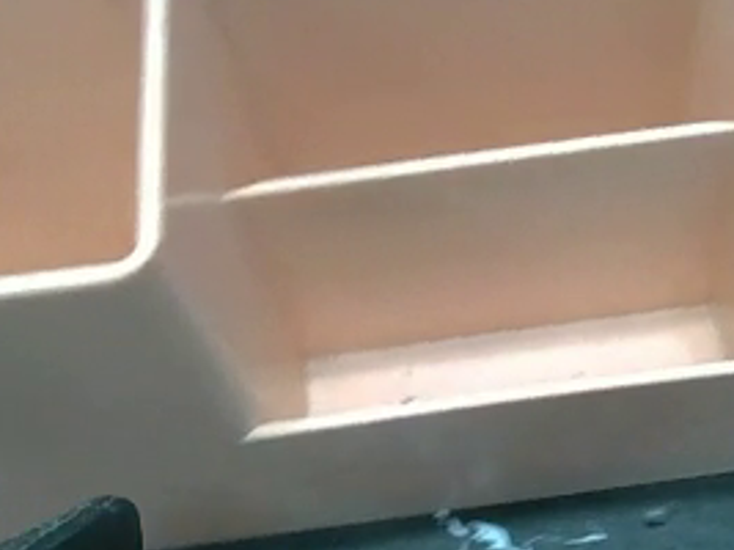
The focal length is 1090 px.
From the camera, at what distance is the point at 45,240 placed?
0.22 m

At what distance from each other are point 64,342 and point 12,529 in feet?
0.21

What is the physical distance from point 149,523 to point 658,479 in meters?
0.09

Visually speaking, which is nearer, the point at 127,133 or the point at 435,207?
the point at 435,207

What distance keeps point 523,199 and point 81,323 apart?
0.07m

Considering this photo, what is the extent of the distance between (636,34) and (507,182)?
3.7cm

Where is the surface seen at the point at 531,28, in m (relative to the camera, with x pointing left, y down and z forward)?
(-0.027, -0.039, 0.177)

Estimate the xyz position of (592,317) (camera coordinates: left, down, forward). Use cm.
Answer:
(-4.1, 0.8, 19.6)

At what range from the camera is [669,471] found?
186 millimetres

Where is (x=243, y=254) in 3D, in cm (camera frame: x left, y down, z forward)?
(1.8, -0.3, 16.8)

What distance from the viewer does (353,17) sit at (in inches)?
6.89

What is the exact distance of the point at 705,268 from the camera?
0.601ft

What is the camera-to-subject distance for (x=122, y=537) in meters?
0.14

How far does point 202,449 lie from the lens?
16.7 cm

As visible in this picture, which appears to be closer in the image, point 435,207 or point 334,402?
point 435,207

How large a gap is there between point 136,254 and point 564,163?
65 mm

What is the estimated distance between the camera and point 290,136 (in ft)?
0.64

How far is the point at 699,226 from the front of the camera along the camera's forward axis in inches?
6.83

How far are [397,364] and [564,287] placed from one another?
35mm

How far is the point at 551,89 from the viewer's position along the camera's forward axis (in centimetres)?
18.7

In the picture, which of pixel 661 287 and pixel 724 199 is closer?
pixel 724 199
